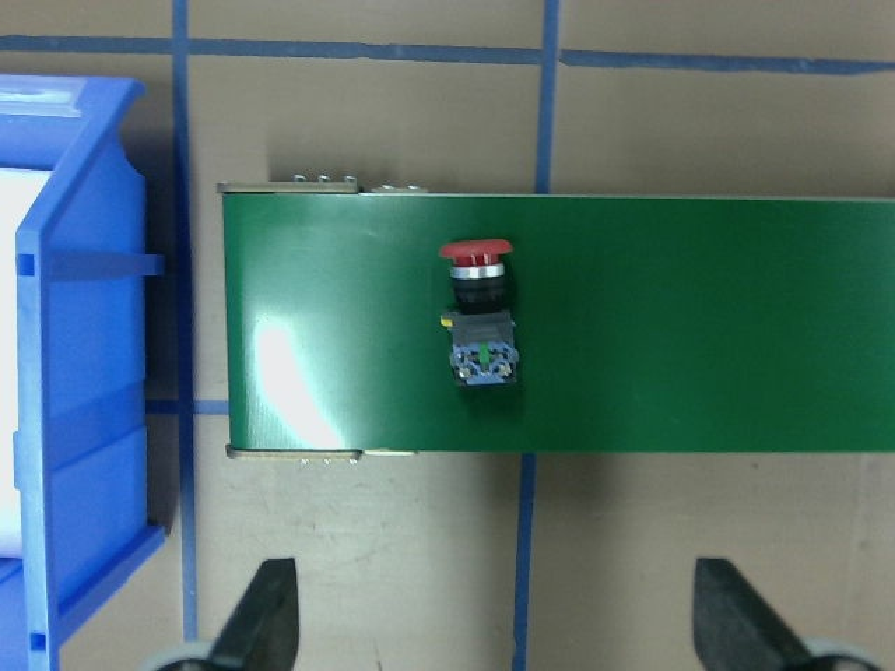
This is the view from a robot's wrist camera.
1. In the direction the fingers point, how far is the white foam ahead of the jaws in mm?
254 mm
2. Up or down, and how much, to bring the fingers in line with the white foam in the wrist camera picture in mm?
up 124 mm
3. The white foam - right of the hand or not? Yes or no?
no
